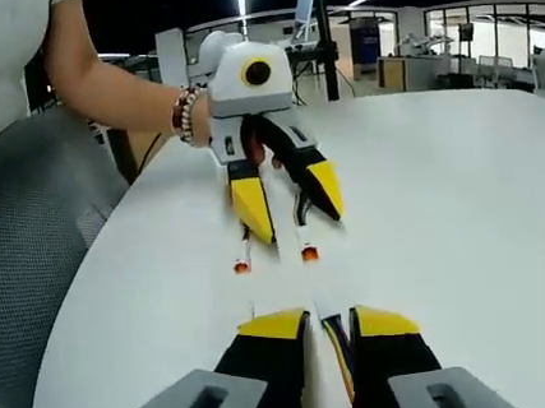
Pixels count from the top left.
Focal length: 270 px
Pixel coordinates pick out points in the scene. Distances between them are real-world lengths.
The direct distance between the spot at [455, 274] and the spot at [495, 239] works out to 51 millimeters.
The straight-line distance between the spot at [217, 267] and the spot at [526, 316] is 196 millimeters.
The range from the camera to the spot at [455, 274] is 128 millimeters.
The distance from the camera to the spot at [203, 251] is 203 millimeters.
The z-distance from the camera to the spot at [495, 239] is 138 millimeters.
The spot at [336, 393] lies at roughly 93 millimeters from the camera.
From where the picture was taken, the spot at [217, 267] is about 185 millimeters away.
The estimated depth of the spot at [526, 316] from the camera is 84 millimeters.
